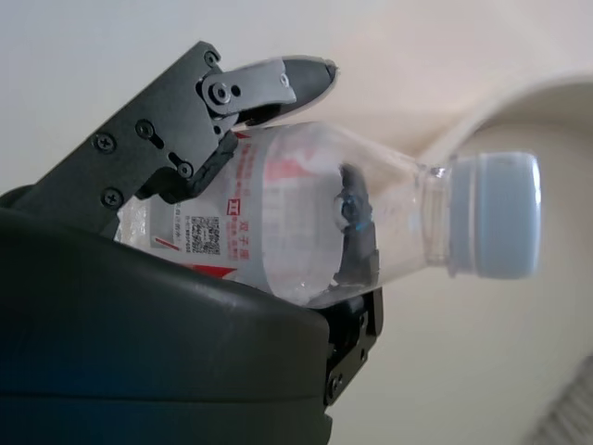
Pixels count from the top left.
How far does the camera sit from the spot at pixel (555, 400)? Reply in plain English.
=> Roughly 280 millimetres.
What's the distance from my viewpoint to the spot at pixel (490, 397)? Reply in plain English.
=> The spot at pixel (490, 397) sits about 275 millimetres away.
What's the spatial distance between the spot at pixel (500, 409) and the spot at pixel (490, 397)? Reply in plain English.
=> About 20 millimetres, straight-line.
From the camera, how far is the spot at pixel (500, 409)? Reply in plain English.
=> 277 millimetres from the camera.
